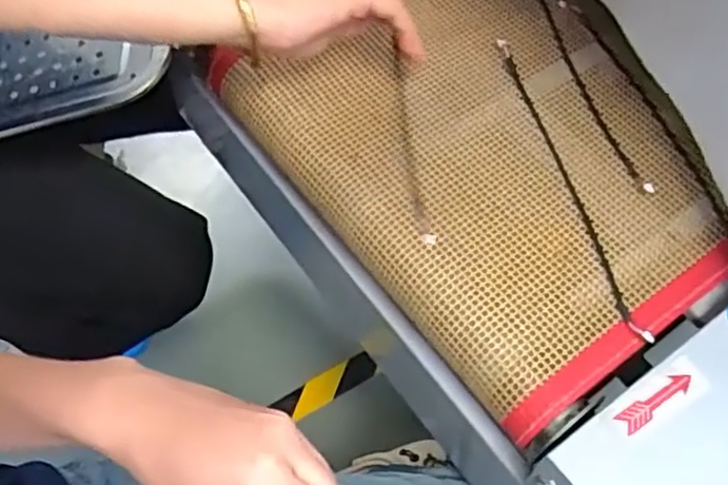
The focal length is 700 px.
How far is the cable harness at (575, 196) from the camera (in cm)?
52.5
